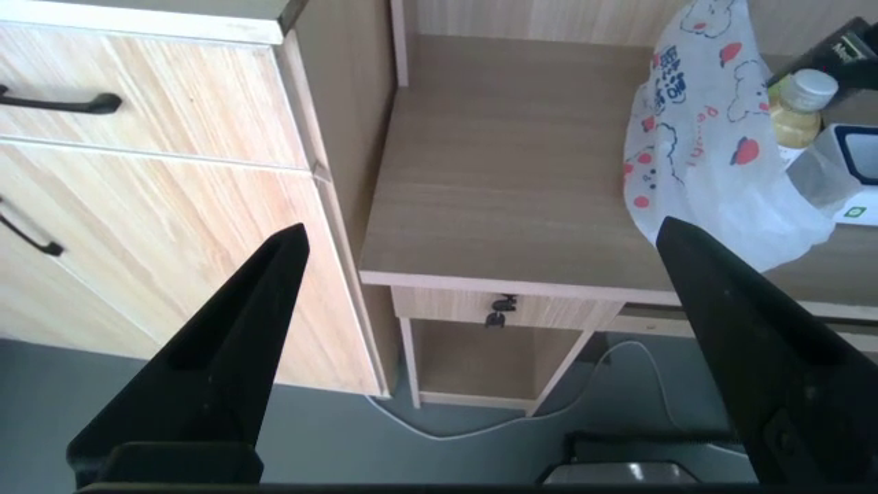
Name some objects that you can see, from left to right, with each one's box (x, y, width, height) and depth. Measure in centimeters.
- wooden cabinet: [0, 0, 399, 395], 43.8 cm
- wooden cabinet: [361, 0, 517, 413], 53.2 cm
- white plastic bag: [624, 0, 210, 272], 48.0 cm
- bottle with white cap: [771, 69, 67, 98], 43.5 cm

